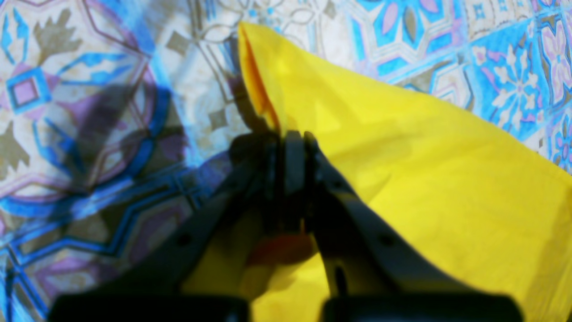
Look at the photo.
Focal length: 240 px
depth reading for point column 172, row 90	9.7cm
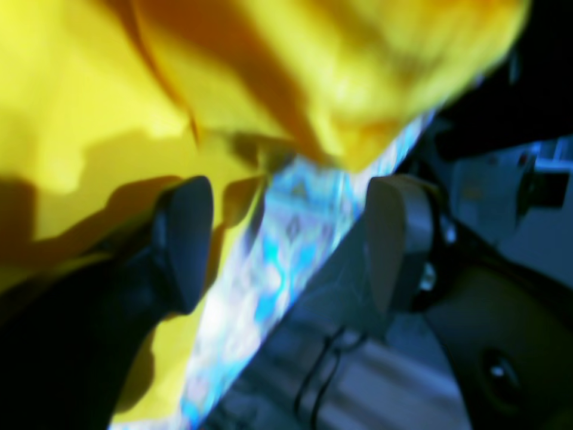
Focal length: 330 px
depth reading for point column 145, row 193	12.7cm
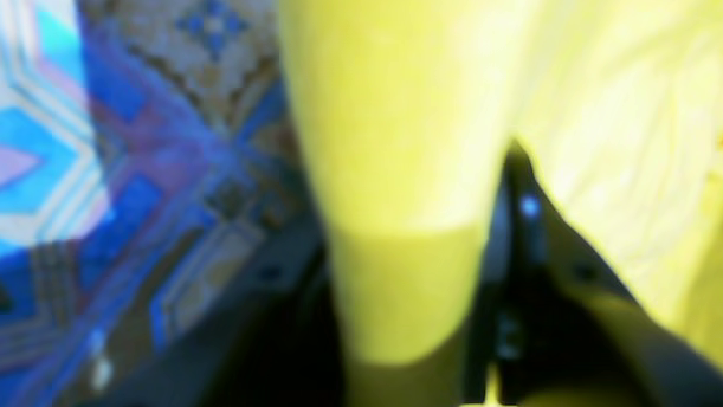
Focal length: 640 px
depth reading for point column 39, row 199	11.5cm
